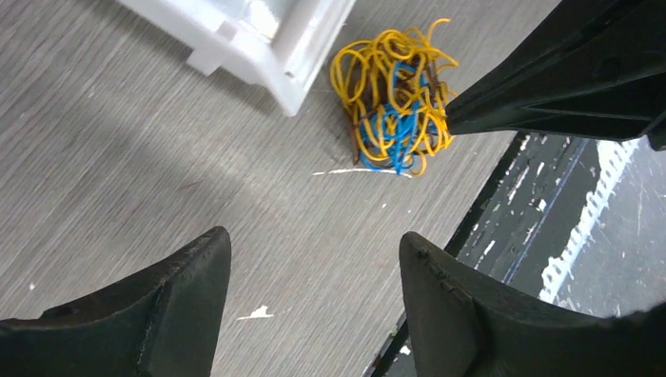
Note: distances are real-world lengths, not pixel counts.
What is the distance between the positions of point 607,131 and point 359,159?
144mm

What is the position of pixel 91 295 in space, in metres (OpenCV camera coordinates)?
(-0.051, 0.022, 0.084)

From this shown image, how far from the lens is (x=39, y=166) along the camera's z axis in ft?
0.670

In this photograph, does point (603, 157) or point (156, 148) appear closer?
point (156, 148)

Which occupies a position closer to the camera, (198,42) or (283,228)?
(198,42)

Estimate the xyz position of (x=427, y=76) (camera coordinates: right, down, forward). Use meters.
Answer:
(0.061, -0.073, 0.268)

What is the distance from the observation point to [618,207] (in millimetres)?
419

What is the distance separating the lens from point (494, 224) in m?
0.349

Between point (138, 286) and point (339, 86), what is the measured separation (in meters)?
0.210

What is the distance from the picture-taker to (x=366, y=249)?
297mm

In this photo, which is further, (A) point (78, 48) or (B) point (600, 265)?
(B) point (600, 265)

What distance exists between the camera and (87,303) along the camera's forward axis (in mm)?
78

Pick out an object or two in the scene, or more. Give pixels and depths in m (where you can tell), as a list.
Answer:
- white bin (297, 49): 0.213 m
- cables (392, 107)

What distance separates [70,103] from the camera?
208mm

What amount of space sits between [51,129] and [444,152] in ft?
0.844

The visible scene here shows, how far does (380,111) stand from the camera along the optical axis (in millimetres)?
266

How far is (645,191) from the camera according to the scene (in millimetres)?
437

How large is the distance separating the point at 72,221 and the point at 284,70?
0.453 ft
